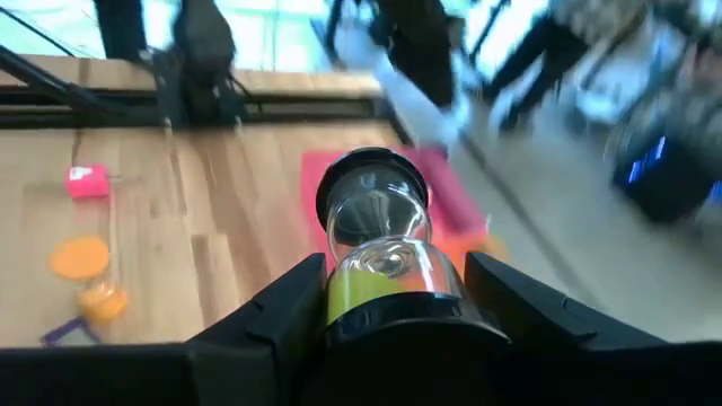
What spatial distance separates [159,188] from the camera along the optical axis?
509mm

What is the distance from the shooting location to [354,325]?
66mm

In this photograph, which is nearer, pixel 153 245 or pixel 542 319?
pixel 542 319

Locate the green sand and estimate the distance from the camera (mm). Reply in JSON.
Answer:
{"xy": [357, 289], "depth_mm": 78}

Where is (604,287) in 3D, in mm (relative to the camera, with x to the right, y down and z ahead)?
(1249, 445, 1913)

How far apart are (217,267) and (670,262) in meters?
2.705

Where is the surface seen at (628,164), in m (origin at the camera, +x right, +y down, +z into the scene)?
(1.900, -0.280, 2.633)

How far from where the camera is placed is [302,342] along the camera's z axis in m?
0.075

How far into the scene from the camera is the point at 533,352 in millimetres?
70

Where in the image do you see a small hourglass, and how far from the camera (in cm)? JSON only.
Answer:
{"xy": [378, 244], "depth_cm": 9.3}

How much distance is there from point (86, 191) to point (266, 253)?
0.237 meters

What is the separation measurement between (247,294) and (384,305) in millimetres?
420

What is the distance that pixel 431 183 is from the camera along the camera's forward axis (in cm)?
67.3

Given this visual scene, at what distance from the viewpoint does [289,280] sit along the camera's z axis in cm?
8.5

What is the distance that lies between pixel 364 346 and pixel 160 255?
1.522 feet

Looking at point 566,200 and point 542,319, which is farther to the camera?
point 566,200

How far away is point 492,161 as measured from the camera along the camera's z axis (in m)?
2.433

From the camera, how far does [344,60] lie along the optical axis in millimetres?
2099

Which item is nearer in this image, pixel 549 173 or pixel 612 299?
pixel 612 299
